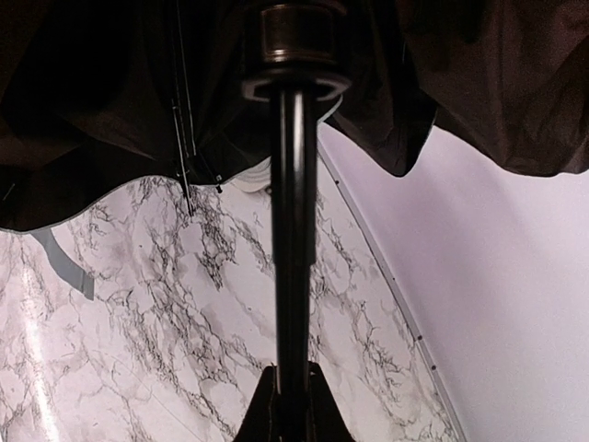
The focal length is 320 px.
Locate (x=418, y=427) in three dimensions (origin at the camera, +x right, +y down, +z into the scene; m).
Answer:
(0.234, 0.370, 0.448)

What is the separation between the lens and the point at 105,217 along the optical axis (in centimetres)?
47.2

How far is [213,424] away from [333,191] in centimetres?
51.6

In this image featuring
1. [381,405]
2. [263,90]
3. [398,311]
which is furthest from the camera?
[398,311]

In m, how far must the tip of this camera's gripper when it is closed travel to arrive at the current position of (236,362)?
0.374

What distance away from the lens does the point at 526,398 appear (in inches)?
14.43

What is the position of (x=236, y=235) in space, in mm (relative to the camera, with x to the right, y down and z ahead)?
(-86, 28, 546)

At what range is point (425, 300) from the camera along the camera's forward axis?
1.847 ft

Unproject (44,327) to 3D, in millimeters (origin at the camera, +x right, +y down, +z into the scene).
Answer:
(-345, 154, 343)

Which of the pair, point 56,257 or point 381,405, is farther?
point 381,405

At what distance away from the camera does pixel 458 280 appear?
0.495 m

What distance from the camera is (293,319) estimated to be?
65mm

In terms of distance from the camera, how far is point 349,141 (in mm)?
701

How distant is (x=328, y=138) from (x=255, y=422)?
749 millimetres

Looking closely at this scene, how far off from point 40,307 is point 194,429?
28.1 centimetres

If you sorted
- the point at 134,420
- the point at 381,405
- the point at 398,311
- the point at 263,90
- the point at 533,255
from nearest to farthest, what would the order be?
the point at 263,90 < the point at 134,420 < the point at 533,255 < the point at 381,405 < the point at 398,311

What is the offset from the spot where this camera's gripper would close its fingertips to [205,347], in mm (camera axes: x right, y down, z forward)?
(-118, 133, 329)

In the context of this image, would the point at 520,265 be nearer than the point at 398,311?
Yes

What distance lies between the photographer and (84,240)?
1.430ft

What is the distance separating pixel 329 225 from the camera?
2.073 feet

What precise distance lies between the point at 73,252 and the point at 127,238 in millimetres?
94

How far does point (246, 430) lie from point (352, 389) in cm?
47.3

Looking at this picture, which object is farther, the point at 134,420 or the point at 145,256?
the point at 145,256

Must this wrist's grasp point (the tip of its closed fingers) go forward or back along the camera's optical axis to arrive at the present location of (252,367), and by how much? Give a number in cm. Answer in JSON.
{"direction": "forward", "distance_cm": 33.6}

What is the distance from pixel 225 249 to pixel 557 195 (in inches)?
20.63

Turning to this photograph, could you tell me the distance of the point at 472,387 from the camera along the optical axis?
0.467 metres

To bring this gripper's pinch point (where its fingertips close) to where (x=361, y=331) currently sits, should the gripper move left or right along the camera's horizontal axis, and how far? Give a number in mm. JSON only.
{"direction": "right", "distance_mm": 129}
